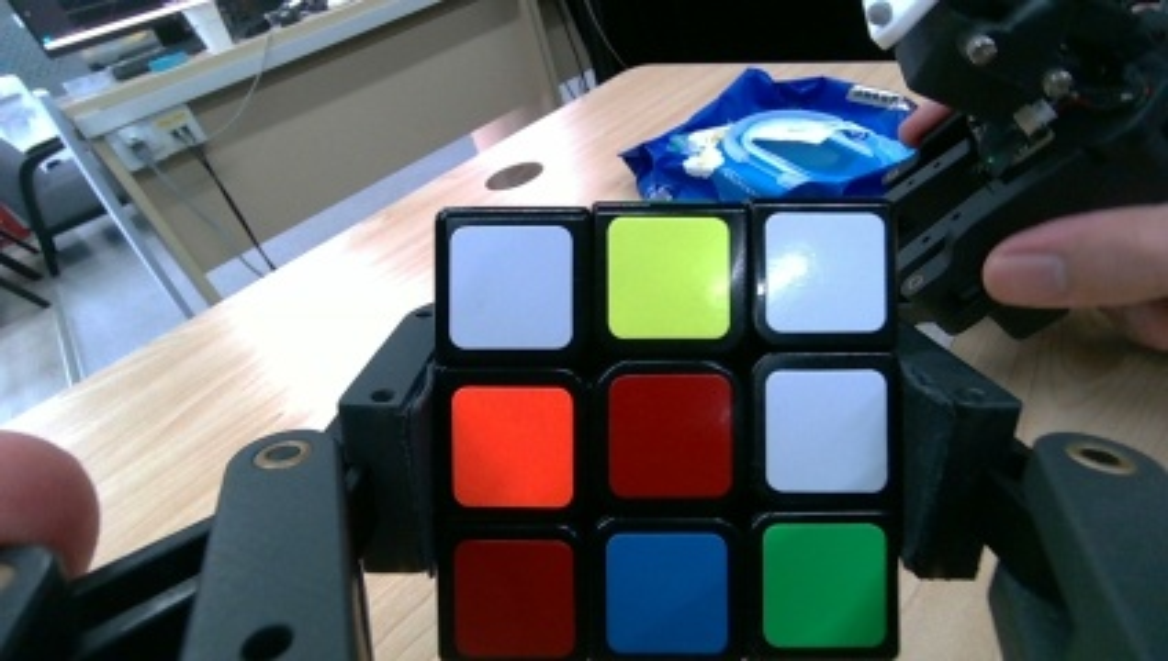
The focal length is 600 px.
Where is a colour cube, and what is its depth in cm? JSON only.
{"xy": [668, 392], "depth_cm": 8.0}
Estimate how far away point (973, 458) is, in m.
0.071
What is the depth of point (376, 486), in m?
0.074
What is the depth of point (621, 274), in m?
0.082
